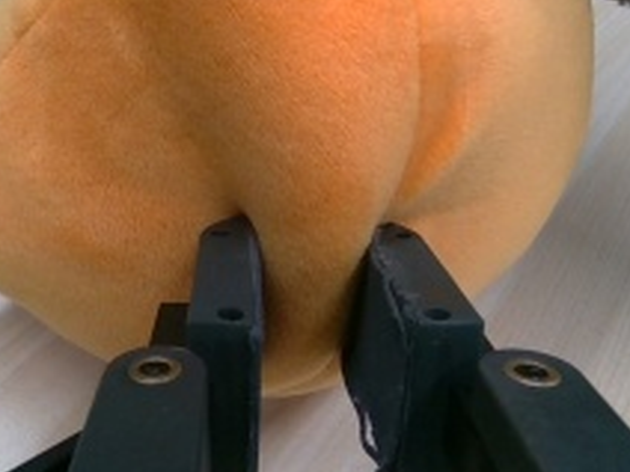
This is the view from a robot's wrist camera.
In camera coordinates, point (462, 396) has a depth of 75 mm.
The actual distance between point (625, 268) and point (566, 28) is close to 131 mm.
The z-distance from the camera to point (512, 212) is 118 mm.
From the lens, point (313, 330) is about 98 mm away.
